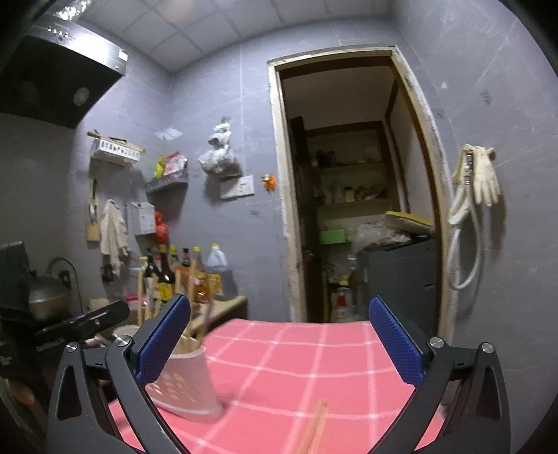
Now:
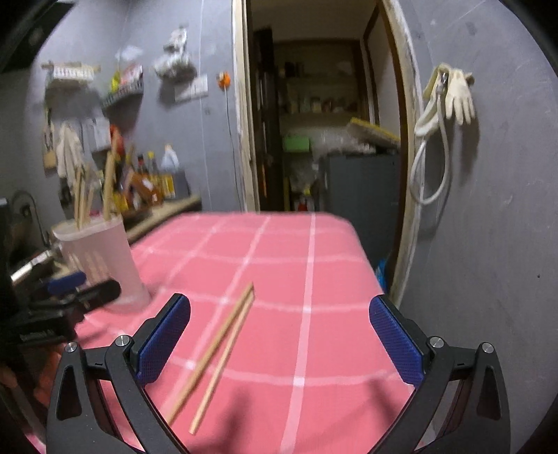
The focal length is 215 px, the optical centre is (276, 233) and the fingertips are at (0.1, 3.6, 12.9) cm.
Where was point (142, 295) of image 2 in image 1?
[216, 408]
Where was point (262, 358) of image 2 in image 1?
out of view
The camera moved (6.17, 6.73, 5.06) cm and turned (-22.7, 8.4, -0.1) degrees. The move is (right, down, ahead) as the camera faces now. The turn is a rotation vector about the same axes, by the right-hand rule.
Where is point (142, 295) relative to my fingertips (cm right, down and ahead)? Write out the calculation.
Match in image 1: (216, 408)
Lens distortion: too large to triangulate
Depth by eye ≈ 25.3 cm
Right of the camera ≈ -19.2 cm
Down from the camera ≈ 8.9 cm
From the fingertips = (right, down, depth) - fingertips = (-19.2, 8.9, 25.3) - (0.1, 3.6, 12.9) = (-19.3, 5.3, 12.4) cm
Would closing now pinch that exact spot? no
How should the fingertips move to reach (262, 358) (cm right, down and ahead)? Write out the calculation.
Match in image 1: out of view, so can't triangulate
Depth by eye ≈ 17.9 cm
Right of the camera ≈ -1.4 cm
Down from the camera ≈ 11.9 cm
From the fingertips = (right, down, depth) - fingertips = (-1.4, 11.9, 17.9) - (0.1, 3.6, 12.9) = (-1.5, 8.3, 5.0) cm
Would closing now pinch that exact spot? no
